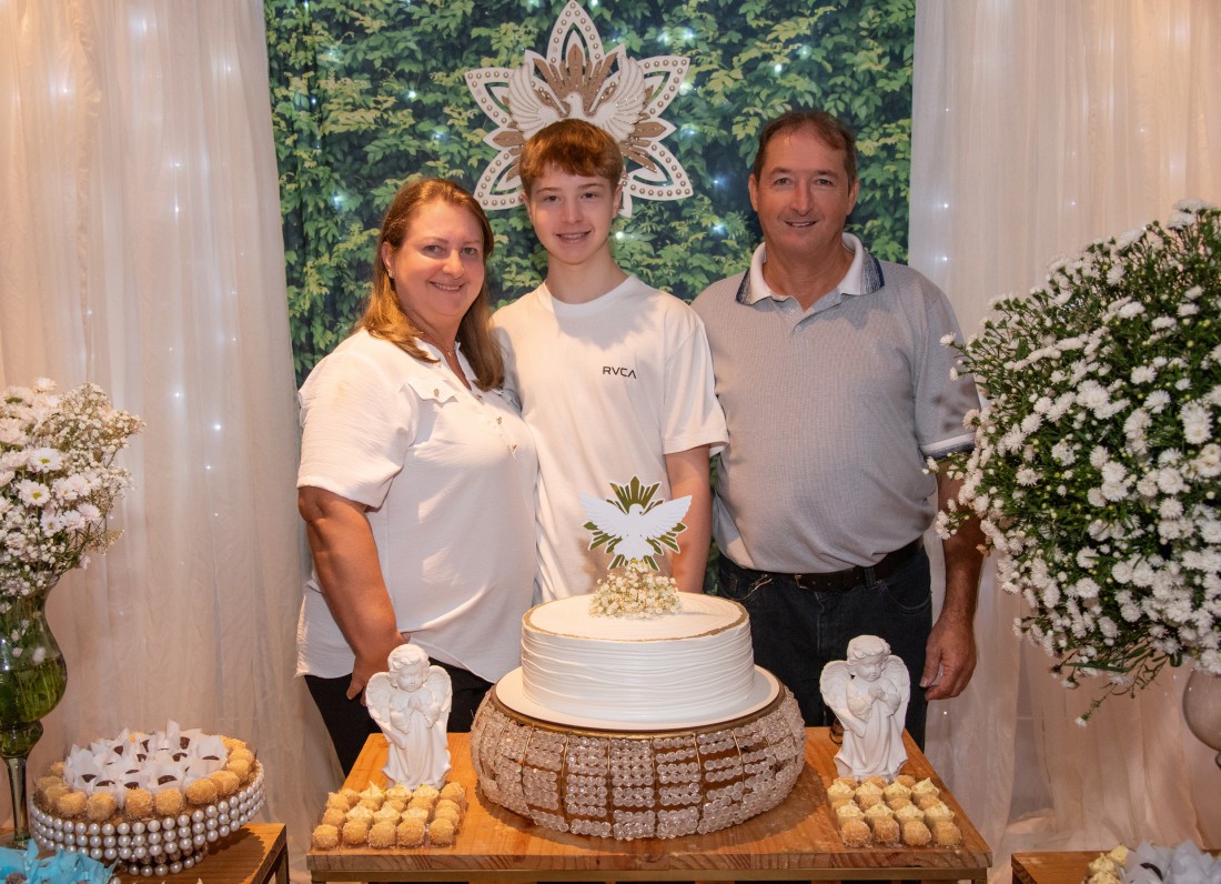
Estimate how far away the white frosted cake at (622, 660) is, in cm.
156.2
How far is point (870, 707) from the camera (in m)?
1.688
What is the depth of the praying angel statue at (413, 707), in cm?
167.2
